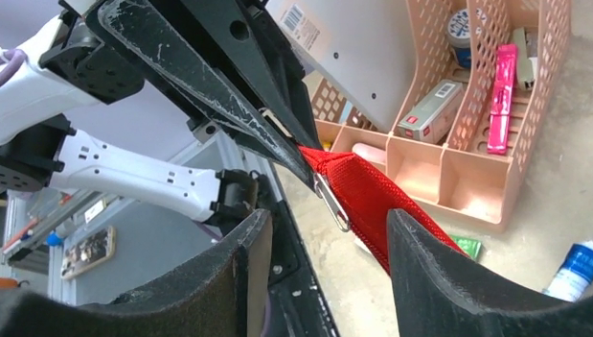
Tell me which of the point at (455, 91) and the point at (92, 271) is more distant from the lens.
The point at (92, 271) is further.
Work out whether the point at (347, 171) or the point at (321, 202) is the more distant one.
The point at (321, 202) is further away.
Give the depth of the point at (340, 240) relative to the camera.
It's 63.5 cm away.
